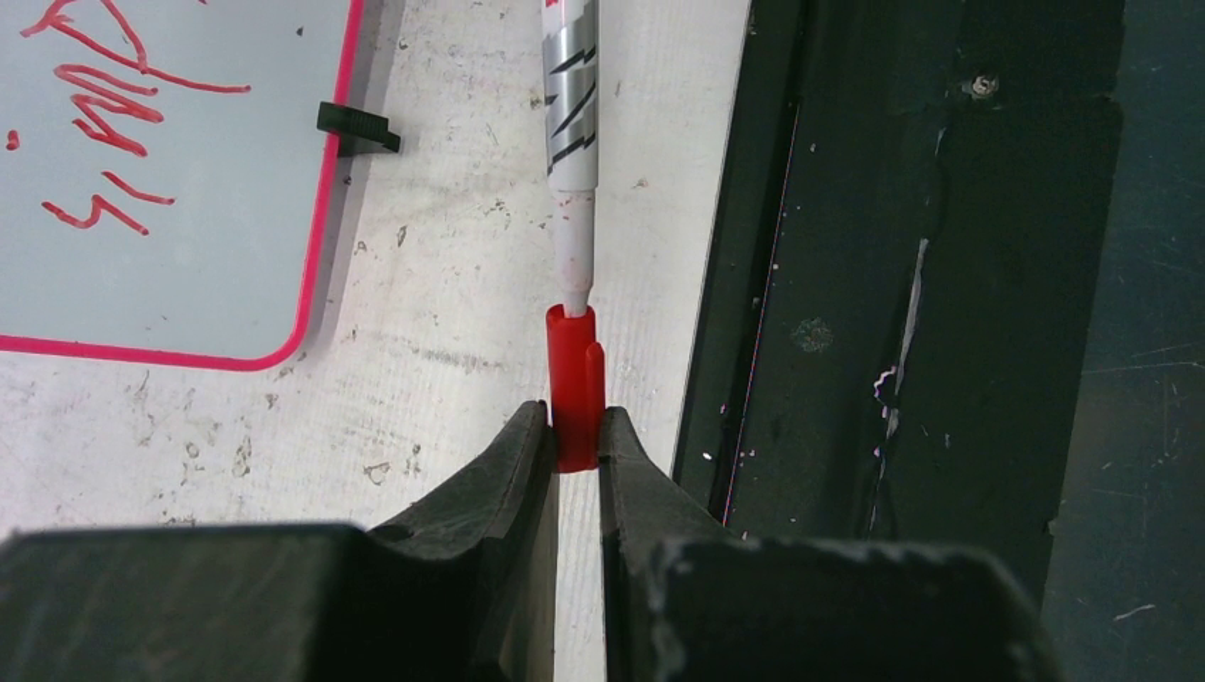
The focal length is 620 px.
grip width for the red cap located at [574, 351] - 1.2 cm
